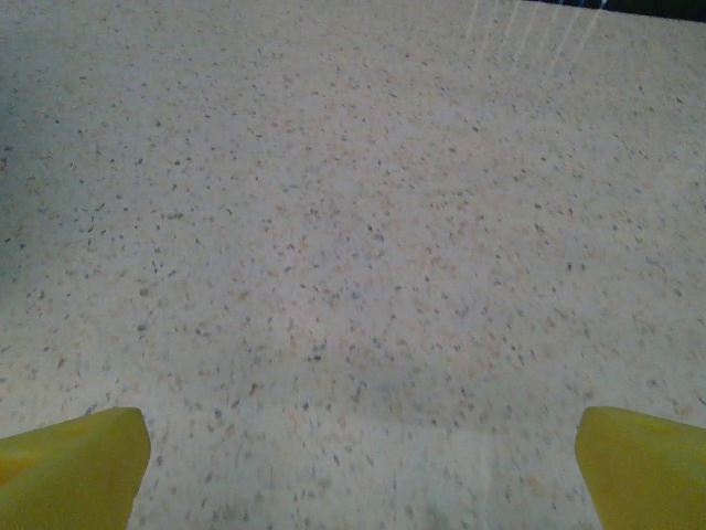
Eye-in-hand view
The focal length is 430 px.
What's the range from the camera to the spot at (x=616, y=207)? Round it. Write numbers in words. Answer: Twenty-four centimetres
From the camera, how far is the spot at (x=134, y=345)? Round it. Write numbers in words. Answer: Eighteen centimetres
How far do you reckon the spot at (x=271, y=496) is from the spot at (x=460, y=97)? Round it. Write numbers in words. Answer: Twenty-five centimetres
If I'm looking through this camera, how far away is the spot at (x=248, y=510)? Round it. Write numbers in words. Answer: Fifteen centimetres
Which one is more in the foreground, the spot at (x=460, y=97) or the spot at (x=324, y=398)? Answer: The spot at (x=324, y=398)
Quick one: depth of the spot at (x=170, y=419)? Round it. Write numbers in words. Answer: Sixteen centimetres
